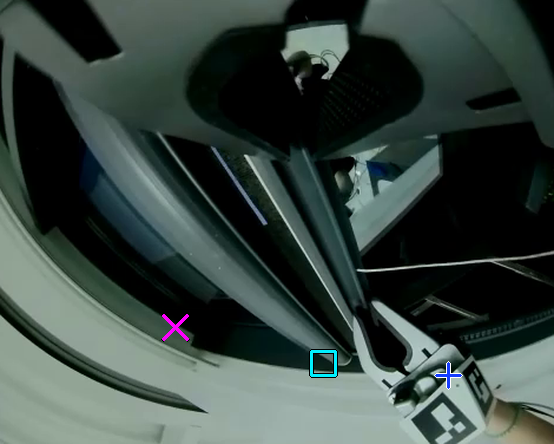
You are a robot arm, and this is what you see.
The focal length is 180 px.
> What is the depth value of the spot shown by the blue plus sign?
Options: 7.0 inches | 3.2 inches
3.2 inches
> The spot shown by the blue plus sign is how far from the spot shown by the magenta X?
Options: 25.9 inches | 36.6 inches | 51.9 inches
36.6 inches
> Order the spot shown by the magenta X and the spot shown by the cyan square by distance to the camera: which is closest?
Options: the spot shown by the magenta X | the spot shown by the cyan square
the spot shown by the cyan square
